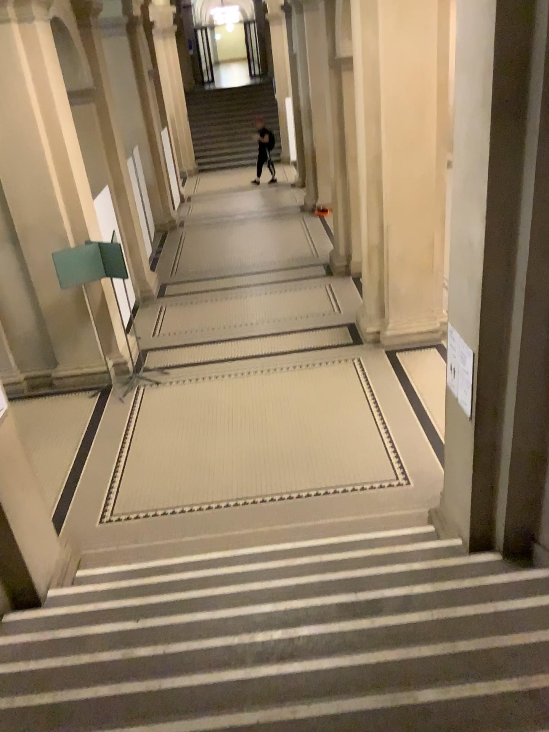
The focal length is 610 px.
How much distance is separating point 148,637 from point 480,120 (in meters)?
3.23

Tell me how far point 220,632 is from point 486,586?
1.54 m

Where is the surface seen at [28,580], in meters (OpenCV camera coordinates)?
(-1.60, 1.46, 3.98)

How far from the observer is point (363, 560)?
13.7 ft

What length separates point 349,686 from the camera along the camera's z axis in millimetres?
2631

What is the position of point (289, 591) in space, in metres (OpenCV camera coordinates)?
(0.10, 1.44, 3.75)

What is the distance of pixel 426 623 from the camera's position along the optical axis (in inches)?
122

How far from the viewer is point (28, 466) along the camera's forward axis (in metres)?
4.19

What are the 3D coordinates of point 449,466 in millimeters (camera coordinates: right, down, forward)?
(1174, 722, 4062)

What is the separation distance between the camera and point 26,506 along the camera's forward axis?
3947 millimetres

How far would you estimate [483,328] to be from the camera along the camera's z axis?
342 cm

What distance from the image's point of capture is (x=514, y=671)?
103 inches

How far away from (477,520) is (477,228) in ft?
6.14

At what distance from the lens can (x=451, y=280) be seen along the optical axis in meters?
3.59

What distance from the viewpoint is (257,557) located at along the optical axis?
14.7ft

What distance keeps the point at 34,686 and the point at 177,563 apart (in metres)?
1.64
